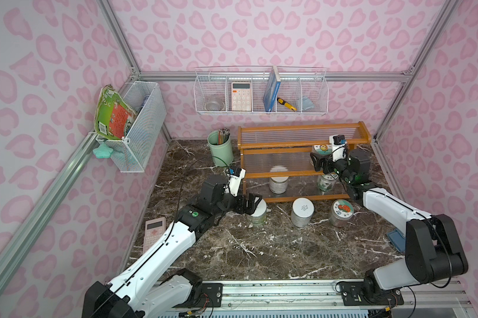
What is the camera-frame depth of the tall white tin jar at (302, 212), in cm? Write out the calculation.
Actual size ≈ 8.4 cm
Opposite edges: (291, 210), (313, 213)
Size in pixels = √((313 − 291)² + (213 − 210)²) = 22 px
Focal length ≈ 220 px
Depth = focal length × actual size ÷ size in pixels = 220 × 8.4 ÷ 22 = 84.0 cm
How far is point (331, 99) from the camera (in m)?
1.092
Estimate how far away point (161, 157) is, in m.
1.208
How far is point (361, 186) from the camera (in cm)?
66.8
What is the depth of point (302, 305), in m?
0.732
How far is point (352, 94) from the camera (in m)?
1.069
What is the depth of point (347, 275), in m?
0.790
